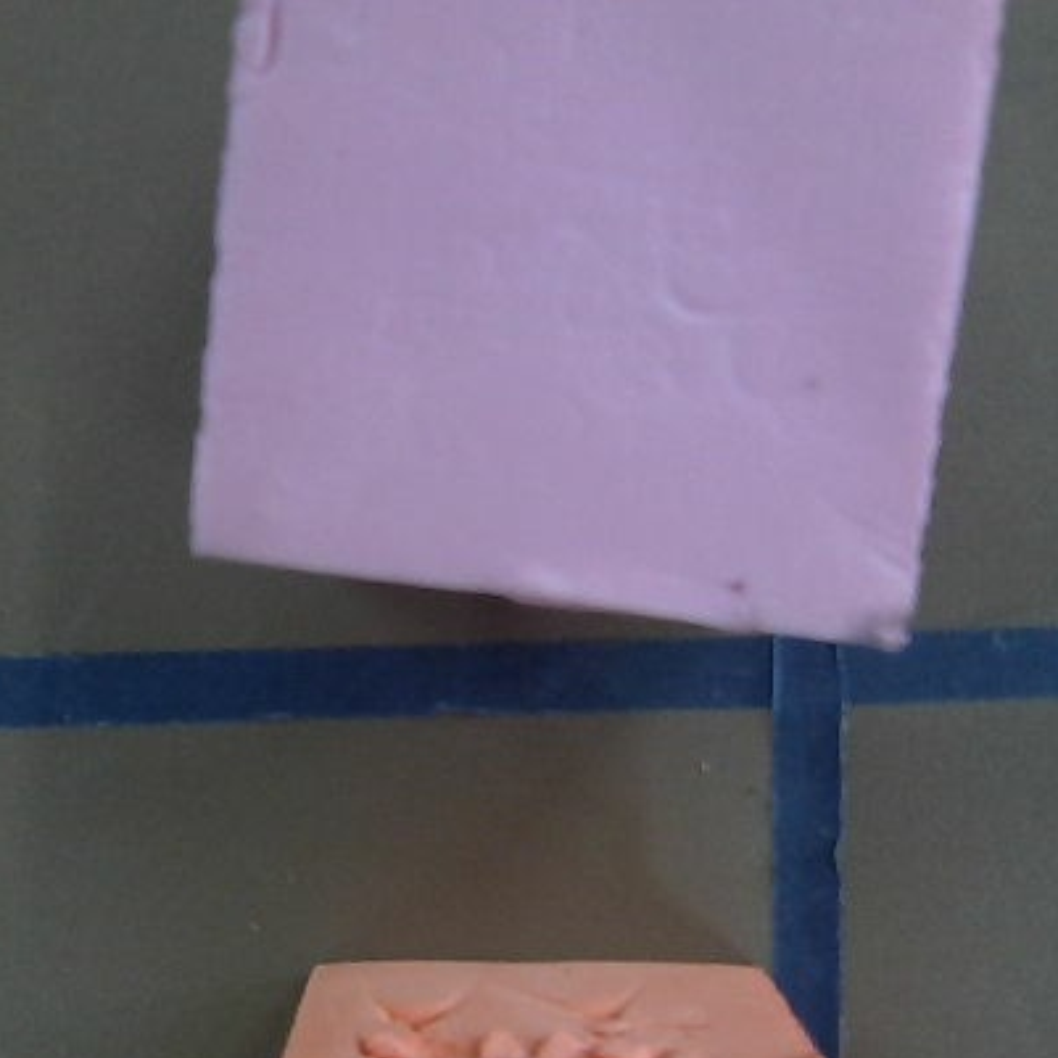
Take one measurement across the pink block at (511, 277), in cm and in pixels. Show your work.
True size ≈ 6.1 cm
Edge pixels: (219, 248), (954, 323)
Size in the image = sqrt((954 - 219)^2 + (323 - 248)^2) = 739 px
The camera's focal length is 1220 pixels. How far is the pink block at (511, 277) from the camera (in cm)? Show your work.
Distance = focal length * true size / size in the image = 1220 * 6.1 / 739 = 10.1 cm
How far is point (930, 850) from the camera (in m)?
0.168
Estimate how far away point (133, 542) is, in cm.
16.0
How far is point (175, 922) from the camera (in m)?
0.165
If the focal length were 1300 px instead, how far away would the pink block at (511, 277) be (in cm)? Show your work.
Distance = focal length * true size / size in the image = 1300 * 6.1 / 739 = 10.7 cm
